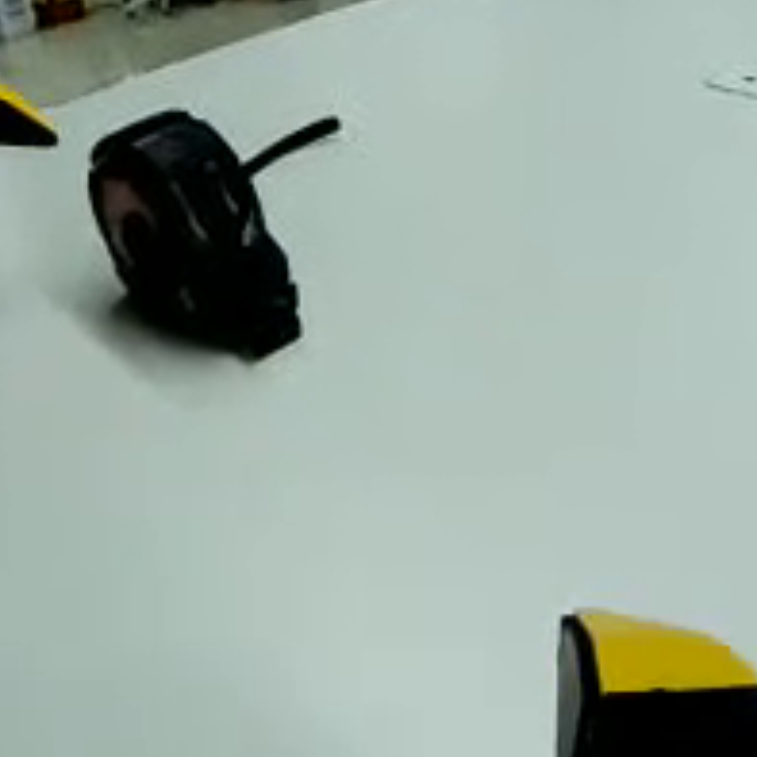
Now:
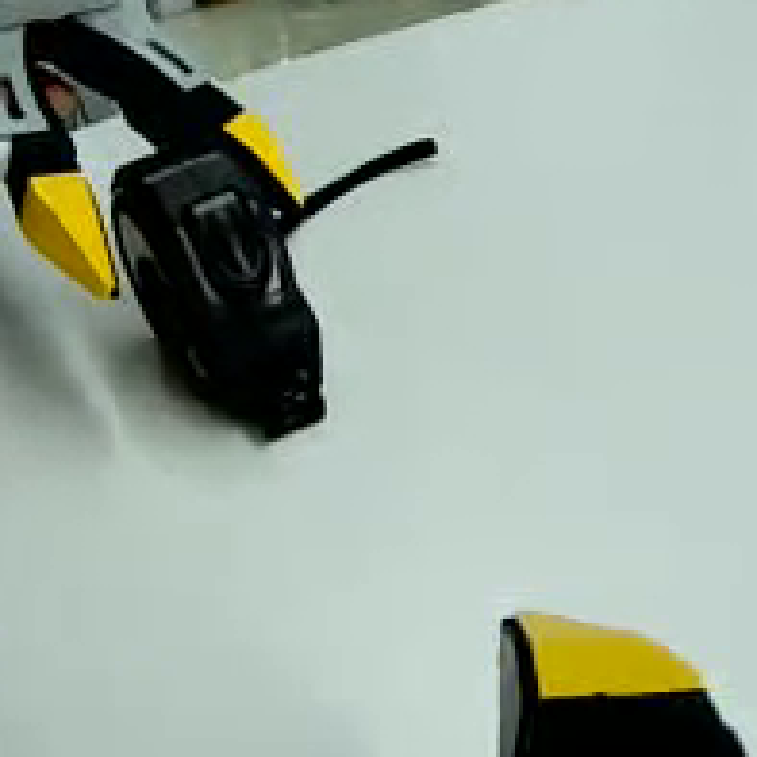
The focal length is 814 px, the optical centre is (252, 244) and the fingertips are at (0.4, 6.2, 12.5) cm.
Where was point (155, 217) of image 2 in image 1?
[149, 175]
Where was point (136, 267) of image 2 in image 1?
[120, 221]
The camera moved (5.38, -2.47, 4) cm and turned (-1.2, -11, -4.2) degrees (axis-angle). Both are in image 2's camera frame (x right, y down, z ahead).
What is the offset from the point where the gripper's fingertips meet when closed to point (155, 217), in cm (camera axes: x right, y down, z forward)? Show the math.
In image 1: (149, 175)
Lens distortion: small
Without the rotation = (149, 175) rotated by (1.2, 11, 4.2) degrees = (312, 157)
Parallax in x = 312 − 155 = 157 px
Pixels from centre = 312 − 252 = 60 px
Depth = (focal length × move right − pixels from centre × move ahead) ÷ parallax = (814 × 5.38 − 60 × 4) ÷ 157 = (4379.32 − 240) ÷ 157 = 4139.32 ÷ 157 = 26.4 cm
Right of the camera = (x − centre x) × depth ÷ focal length = (155 − 252) × 26.4 ÷ 814 = -3.1 cm
Down from the camera = (y − centre y) × depth ÷ focal length = (217 − 244) × 26.4 ÷ 814 = -0.9 cm
From the fingertips = (right, down, depth) − fingertips = (-3.1, -0.9, 26.4) − (0.4, 6.2, 12.5) = (-3.5, -7.1, 13.9) cm
Between the fingers? no
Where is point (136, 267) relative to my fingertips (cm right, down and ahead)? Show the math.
In image 1: (120, 221)
Lens distortion: small
Without the rotation = (120, 221) rotated by (1.2, 11, 4.2) degrees = (280, 200)
Parallax in x = 280 − 136 = 144 px
Pixels from centre = 280 − 252 = 28 px
Depth = (focal length × move right − pixels from centre × move ahead) ÷ parallax = (814 × 5.38 − 28 × 4) ÷ 144 = (4379.32 − 112) ÷ 144 = 4267.32 ÷ 144 = 29.6 cm
Right of the camera = (x − centre x) × depth ÷ focal length = (136 − 252) × 29.6 ÷ 814 = -4.2 cm
Down from the camera = (y − centre y) × depth ÷ focal length = (267 − 244) × 29.6 ÷ 814 = 0.8 cm
From the fingertips = (right, down, depth) − fingertips = (-4.2, 0.8, 29.6) − (0.4, 6.2, 12.5) = (-4.6, -5.4, 17.1) cm
Between the fingers? no
